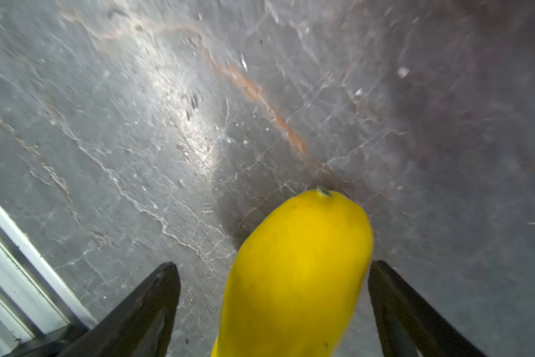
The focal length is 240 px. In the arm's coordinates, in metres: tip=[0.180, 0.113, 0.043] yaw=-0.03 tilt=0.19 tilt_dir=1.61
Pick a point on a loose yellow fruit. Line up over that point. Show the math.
Loose yellow fruit: at (299, 272)
Going straight down, the gripper lands at: (270, 278)
Gap right in the image ≈ 0.011 m
Gap up in the image ≈ 0.010 m
Image right, in the arm's axes = (cos(yaw), sin(yaw)) = (cos(-0.03), sin(-0.03)) = (1.000, -0.030)
Image up, in the arm's axes = (-sin(yaw), cos(yaw)) = (0.030, 1.000)
Move = gap right × image right + gap up × image up = 0.011 × (1.000, -0.030) + 0.010 × (0.030, 1.000) = (0.011, 0.010) m
New position = tip + move = (0.180, 0.113) + (0.011, 0.010) = (0.191, 0.123) m
Length of the move = √(0.011² + 0.010²) = 0.015 m
Lined up already (within 0.02 m)? 0.015 < 0.02, so yes
